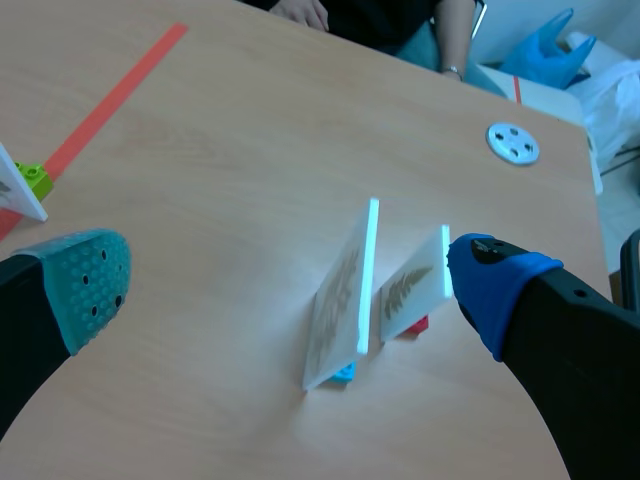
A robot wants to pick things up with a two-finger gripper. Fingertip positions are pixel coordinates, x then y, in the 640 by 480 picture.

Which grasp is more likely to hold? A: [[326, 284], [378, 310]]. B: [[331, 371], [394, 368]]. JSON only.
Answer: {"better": "A", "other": "off_balance"}

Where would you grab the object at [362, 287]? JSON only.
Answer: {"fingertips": [[329, 283], [376, 293]]}

